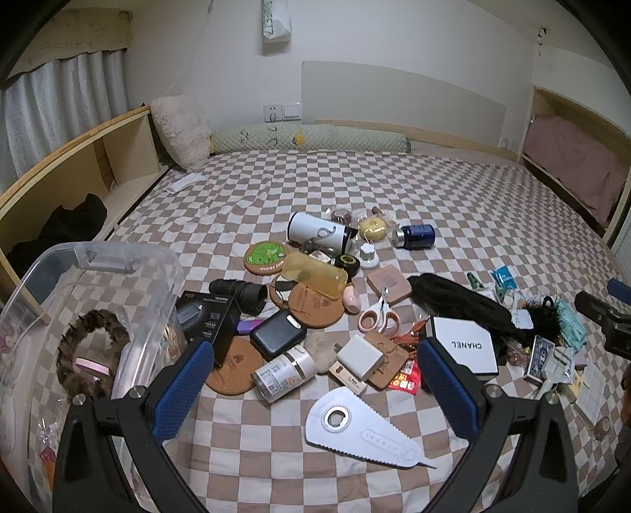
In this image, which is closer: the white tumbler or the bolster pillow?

Pretty sure it's the white tumbler.

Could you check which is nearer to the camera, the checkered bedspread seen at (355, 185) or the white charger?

The white charger, by the look of it.

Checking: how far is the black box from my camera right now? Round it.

Looks like 32 centimetres.

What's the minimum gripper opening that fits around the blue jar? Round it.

5 centimetres or so.

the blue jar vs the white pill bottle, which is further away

The blue jar, it's more distant.

